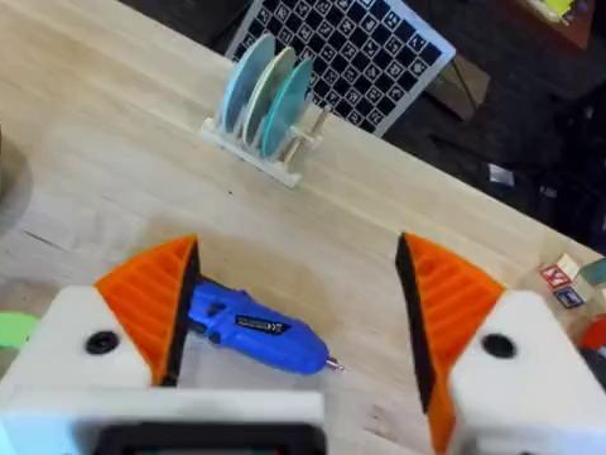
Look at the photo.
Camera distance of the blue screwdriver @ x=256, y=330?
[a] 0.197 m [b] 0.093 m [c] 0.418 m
c
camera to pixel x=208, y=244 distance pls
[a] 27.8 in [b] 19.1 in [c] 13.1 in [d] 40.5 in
b
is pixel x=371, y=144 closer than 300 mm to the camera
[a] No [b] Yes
a
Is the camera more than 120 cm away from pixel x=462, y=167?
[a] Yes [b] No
a
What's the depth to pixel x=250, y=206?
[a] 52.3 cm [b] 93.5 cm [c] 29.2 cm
a
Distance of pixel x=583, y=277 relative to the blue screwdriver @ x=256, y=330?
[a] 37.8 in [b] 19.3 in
b
